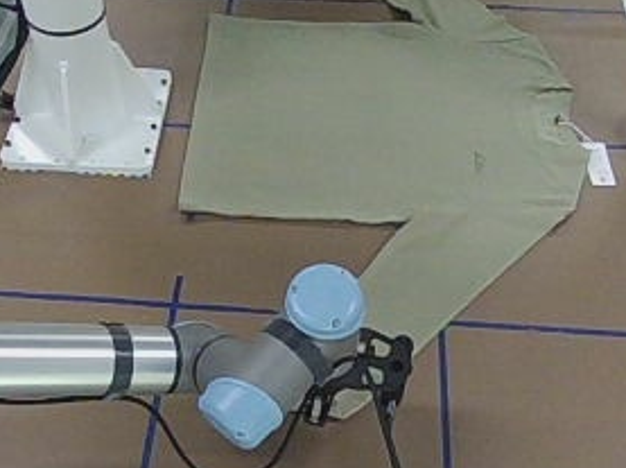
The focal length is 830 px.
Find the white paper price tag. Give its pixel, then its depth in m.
(600, 168), 1.419 m
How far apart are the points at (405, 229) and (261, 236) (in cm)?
23.0
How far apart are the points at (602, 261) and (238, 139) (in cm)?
63.9
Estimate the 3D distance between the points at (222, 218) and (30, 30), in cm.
41.6
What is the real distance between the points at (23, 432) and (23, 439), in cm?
1.1
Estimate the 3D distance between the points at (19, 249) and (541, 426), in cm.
83.0
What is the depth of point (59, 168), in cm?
140.6
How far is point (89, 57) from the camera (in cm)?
131.9
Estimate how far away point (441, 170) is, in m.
1.418
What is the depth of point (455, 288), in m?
1.272
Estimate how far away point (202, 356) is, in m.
0.872
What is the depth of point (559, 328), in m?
1.232
